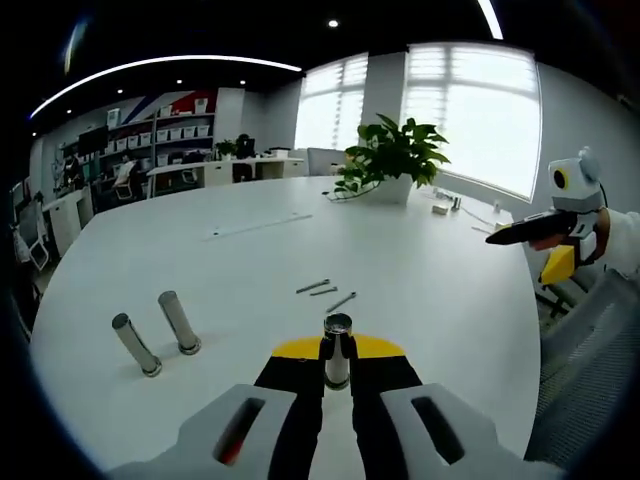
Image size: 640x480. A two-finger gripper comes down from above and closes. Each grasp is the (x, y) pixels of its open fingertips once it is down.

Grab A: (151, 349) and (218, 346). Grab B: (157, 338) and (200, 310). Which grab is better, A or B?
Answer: B

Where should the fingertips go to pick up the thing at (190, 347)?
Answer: [[160, 331], [196, 315]]

